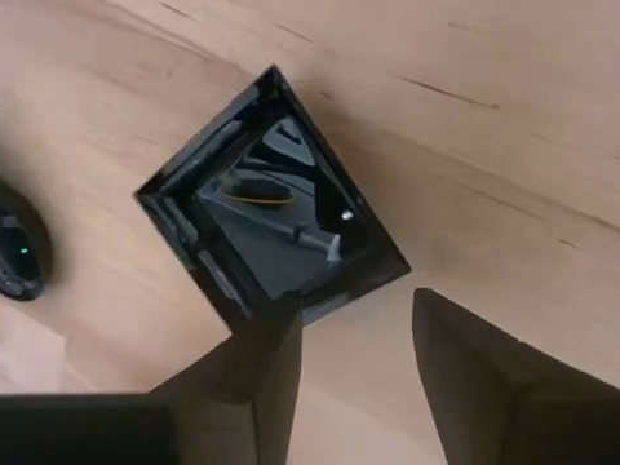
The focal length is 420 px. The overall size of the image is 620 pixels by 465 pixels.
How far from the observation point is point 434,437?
14.2 centimetres

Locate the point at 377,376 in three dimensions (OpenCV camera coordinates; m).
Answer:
(0.023, 0.049, 0.143)

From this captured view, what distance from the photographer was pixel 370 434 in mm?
152

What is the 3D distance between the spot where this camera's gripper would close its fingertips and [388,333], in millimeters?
34

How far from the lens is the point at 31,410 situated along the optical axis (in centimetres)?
3.5

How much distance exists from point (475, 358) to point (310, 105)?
0.084 meters

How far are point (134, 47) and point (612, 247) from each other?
154 millimetres

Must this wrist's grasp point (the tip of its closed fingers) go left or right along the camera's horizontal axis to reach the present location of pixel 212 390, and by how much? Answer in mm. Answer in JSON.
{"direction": "left", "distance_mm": 26}

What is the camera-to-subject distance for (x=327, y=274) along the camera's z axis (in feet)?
0.414

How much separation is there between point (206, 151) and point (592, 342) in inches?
4.87

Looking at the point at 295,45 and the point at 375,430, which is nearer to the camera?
the point at 295,45

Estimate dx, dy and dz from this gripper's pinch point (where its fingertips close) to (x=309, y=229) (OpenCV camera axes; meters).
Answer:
(-0.013, -0.020, 0.017)

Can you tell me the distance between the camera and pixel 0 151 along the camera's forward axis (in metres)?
0.175

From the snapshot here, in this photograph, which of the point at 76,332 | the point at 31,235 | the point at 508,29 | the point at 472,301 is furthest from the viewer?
the point at 76,332

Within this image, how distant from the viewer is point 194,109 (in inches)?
5.43

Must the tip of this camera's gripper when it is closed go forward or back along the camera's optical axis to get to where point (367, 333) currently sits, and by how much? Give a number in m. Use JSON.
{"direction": "forward", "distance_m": 0.031}

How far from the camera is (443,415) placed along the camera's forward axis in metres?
0.085

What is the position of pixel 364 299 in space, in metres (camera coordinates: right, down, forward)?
(0.018, 0.022, 0.136)

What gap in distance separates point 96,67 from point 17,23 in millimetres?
37

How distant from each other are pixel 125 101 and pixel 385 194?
9.5 cm

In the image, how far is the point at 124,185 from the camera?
6.22 inches

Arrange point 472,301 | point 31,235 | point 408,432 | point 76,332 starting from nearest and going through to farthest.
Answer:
point 472,301 → point 408,432 → point 31,235 → point 76,332

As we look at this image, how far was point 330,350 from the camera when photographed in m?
0.147

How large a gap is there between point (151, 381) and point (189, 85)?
0.128 m

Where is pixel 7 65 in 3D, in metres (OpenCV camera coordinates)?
(-0.114, -0.063, 0.160)

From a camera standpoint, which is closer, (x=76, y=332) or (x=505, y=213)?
(x=505, y=213)
